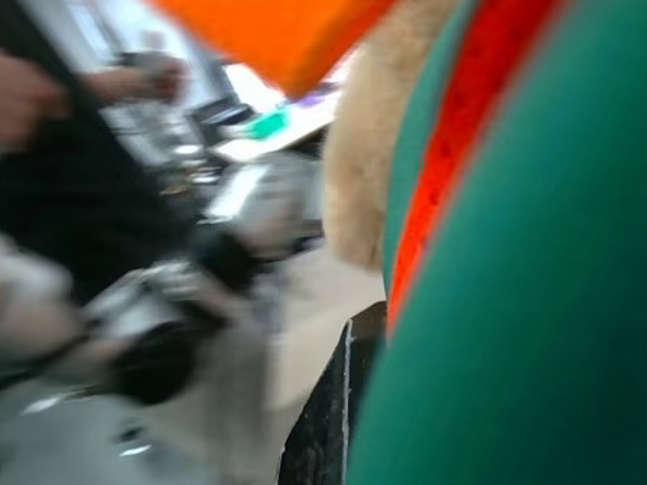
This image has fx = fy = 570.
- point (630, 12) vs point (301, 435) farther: point (301, 435)
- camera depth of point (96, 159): 914 mm
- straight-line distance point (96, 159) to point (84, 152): 21 mm
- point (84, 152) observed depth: 913 mm
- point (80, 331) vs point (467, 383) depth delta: 336 mm
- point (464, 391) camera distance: 52 mm
